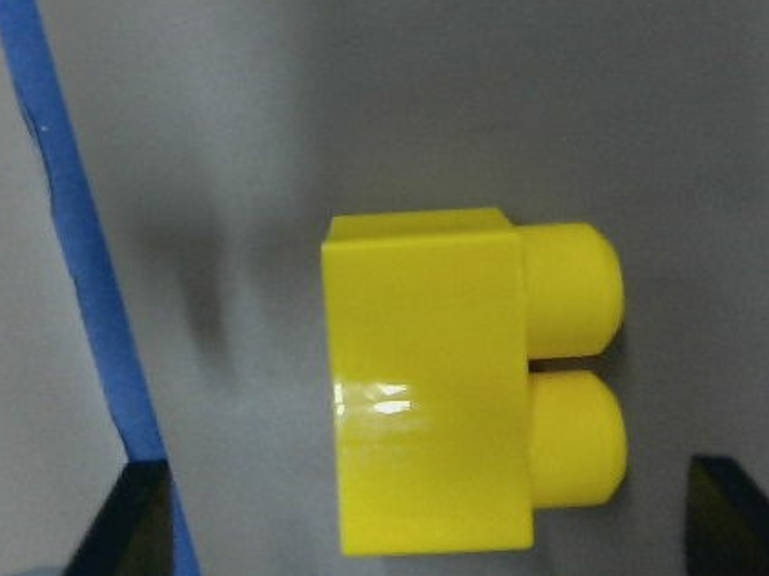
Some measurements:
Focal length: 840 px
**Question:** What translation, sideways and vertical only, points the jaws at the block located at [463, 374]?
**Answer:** right: 0.005 metres, then up: 0.019 metres

